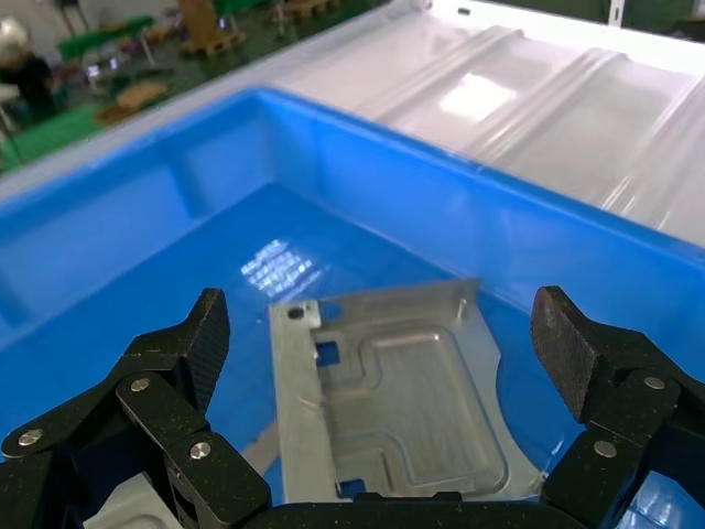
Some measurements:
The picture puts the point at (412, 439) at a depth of 10.1 inches.
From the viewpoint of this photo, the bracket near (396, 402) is 10.7 inches away.
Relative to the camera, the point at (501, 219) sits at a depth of 11.7 inches.
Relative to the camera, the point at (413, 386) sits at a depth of 11.0 inches.
